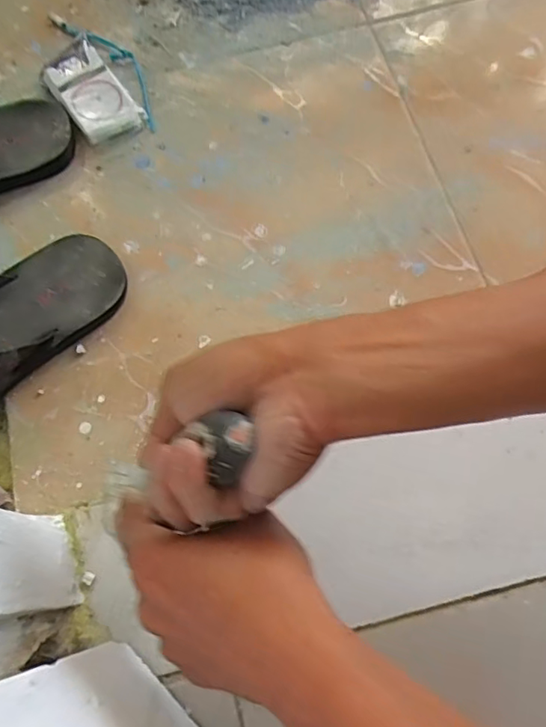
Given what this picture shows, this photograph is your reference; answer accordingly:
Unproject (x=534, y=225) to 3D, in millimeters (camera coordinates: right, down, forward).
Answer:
(223, -118, 481)

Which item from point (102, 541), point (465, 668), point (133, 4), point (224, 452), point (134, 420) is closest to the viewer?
point (224, 452)

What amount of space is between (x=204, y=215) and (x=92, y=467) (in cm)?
23.5

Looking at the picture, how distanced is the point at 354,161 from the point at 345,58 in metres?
0.123

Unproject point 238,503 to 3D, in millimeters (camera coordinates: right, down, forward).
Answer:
(-16, 67, 269)

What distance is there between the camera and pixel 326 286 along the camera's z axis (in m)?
0.468

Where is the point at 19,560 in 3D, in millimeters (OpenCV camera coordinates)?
(-138, 107, 306)

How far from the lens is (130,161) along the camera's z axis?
1.721 feet

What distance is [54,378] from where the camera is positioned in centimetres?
45.2

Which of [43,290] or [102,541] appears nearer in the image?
[102,541]

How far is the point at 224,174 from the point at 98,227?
12.3 centimetres

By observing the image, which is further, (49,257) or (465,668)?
(49,257)

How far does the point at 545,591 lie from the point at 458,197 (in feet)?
1.041

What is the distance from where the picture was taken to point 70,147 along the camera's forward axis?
0.521 meters

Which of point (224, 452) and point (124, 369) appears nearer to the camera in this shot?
point (224, 452)

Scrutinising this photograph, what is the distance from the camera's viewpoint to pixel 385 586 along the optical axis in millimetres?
369

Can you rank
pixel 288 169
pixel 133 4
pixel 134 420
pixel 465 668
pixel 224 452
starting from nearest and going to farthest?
pixel 224 452 < pixel 465 668 < pixel 134 420 < pixel 288 169 < pixel 133 4

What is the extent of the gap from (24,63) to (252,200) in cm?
31.3

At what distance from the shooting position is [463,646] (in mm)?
355

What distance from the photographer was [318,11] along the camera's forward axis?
582 mm

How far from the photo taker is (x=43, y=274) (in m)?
0.467

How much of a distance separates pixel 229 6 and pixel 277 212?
0.858 feet

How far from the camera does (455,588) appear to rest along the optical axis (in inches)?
14.46
